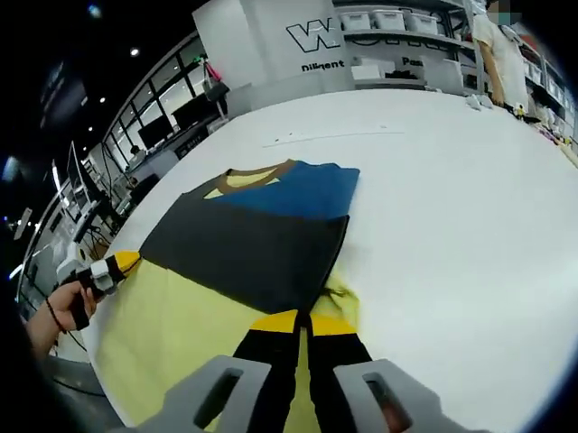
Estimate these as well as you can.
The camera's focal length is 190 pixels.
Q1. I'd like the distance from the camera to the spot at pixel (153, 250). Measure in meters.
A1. Looks like 0.231 m.

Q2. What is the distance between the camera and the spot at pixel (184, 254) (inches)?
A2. It's 8.0 in away.

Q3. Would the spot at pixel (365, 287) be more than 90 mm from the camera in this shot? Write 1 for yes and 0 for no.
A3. 1

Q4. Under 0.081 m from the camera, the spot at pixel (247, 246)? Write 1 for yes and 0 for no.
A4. 0

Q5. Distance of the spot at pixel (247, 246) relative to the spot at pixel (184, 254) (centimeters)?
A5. It's about 9.4 cm.

